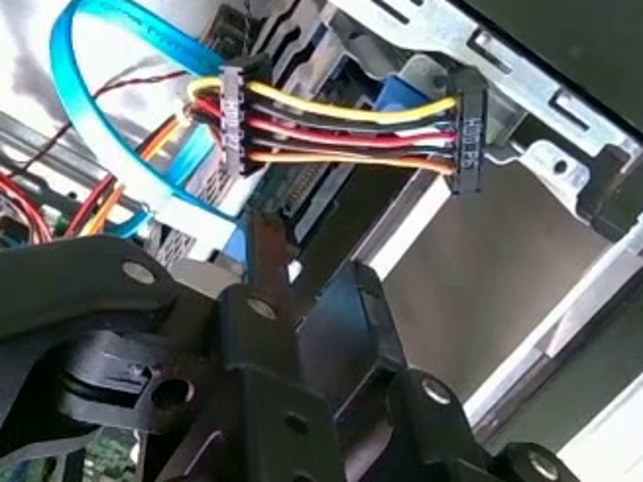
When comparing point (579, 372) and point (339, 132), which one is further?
point (579, 372)

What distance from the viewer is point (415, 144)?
16.7 cm

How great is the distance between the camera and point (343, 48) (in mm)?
187

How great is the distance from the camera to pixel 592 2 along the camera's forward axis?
0.513 ft

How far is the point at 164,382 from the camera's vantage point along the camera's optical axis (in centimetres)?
11.0

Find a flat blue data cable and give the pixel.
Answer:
(65, 61)

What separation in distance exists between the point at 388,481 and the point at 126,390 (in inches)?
1.58

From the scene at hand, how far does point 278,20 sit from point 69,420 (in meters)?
0.19

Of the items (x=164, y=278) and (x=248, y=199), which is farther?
(x=248, y=199)

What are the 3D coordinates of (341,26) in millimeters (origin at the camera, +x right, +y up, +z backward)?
(4, 52, -198)

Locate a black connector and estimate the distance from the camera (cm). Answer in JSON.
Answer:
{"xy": [234, 120], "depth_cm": 16.8}

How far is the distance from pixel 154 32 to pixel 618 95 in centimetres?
11.2

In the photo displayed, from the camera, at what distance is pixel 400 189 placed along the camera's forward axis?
0.19 m

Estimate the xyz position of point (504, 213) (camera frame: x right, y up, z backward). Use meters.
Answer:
(0.061, 0.009, -0.272)

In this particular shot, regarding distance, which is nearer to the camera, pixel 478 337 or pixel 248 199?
pixel 248 199

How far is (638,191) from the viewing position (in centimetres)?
18.0

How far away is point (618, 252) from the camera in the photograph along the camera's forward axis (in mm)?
188

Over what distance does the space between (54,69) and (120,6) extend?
33 millimetres

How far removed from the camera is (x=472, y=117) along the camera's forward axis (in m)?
0.16
